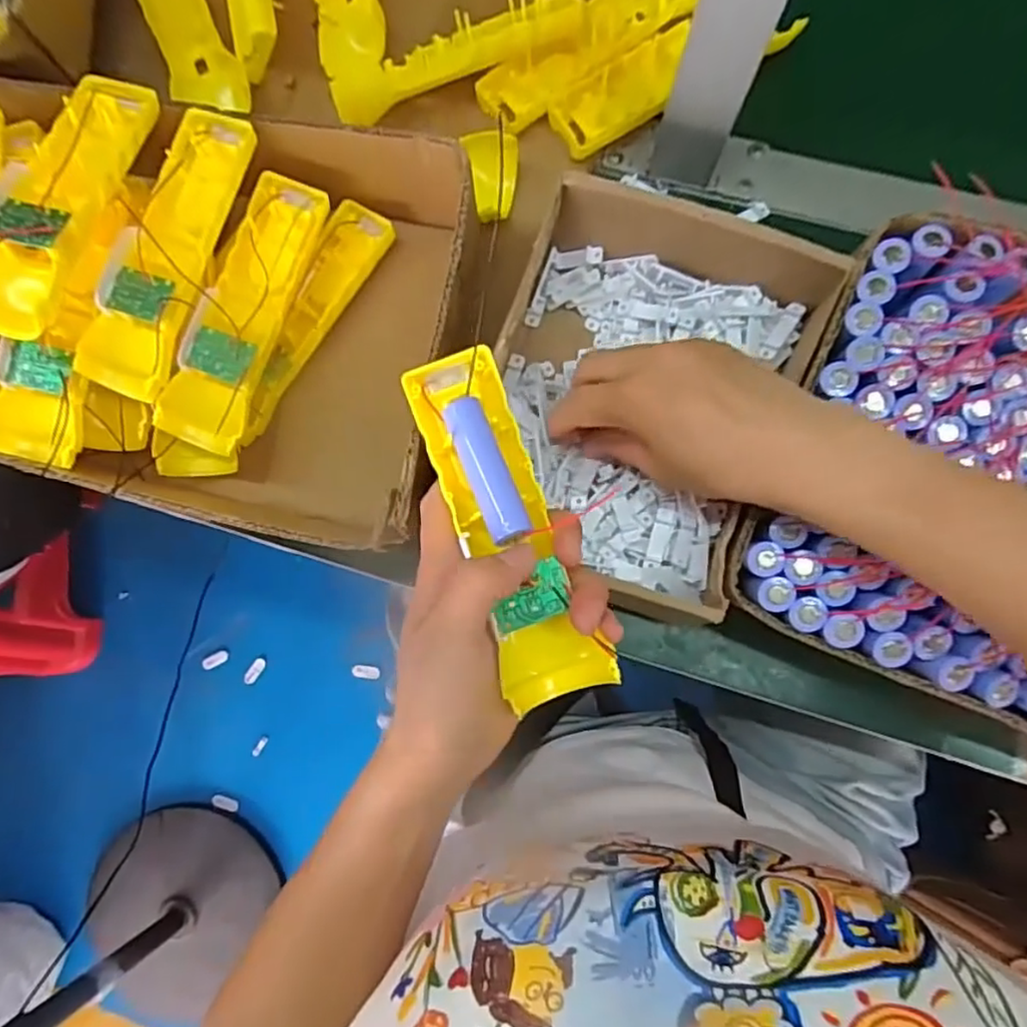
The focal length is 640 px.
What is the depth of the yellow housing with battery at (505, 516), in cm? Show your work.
Opposite edges: (446, 356), (566, 695)
Physical span ≈ 16.1 cm
Span in pixels = sqrt((566 - 446)^2 + (695 - 356)^2) = 360 px
Distance from the camera = focal length * physical span / span in pixels = 640 * 16.1 / 360 = 28.6 cm
